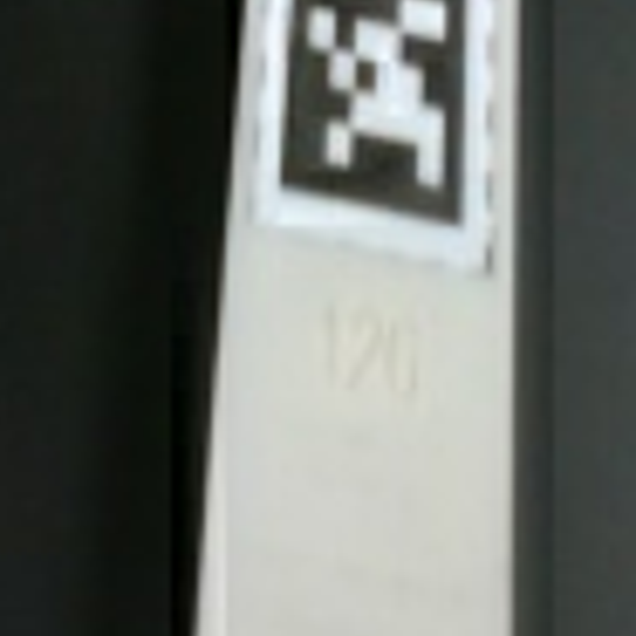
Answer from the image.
From the camera, how far is pixel [290, 605]?
(A) 103 mm
(B) 836 mm
(C) 206 mm
(D) 415 mm

(A) 103 mm

How far away does pixel [488, 270] sit from the point where this was shot?
(A) 111 mm
(B) 77 mm

(A) 111 mm

How much more distant from the viewpoint is pixel [140, 229] than pixel [318, 461]?
(A) 35 mm
(B) 21 mm
(C) 7 mm
(D) 12 mm

(A) 35 mm

Estimate the distance that separates pixel [140, 229] and pixel [290, 605].
(A) 97 mm
(B) 194 mm
(C) 387 mm
(D) 49 mm

(D) 49 mm

Figure out the depth difference between pixel [160, 222] and the closer pixel [256, 571]
(A) 59 mm
(B) 139 mm
(C) 39 mm
(D) 91 mm

(C) 39 mm

In this picture, how far from the camera is pixel [359, 365]?
(A) 58 mm
(B) 108 mm

(B) 108 mm

In the actual world, pixel [160, 222] is how far from pixel [256, 571]?
(A) 24 mm
(B) 46 mm

(B) 46 mm

